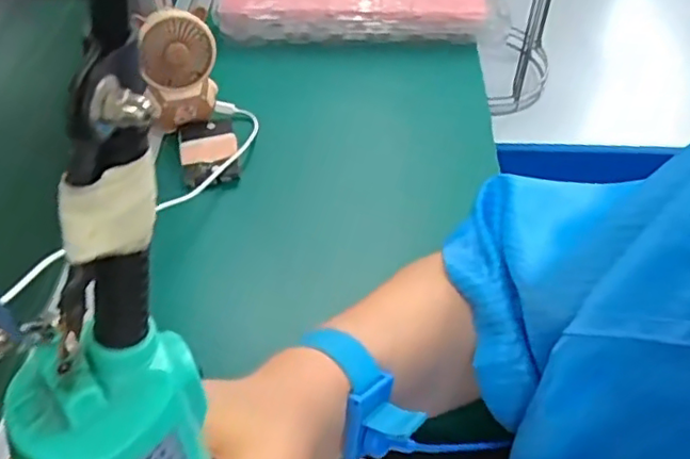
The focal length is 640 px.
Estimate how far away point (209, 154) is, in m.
0.546
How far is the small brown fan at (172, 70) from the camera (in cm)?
55.0
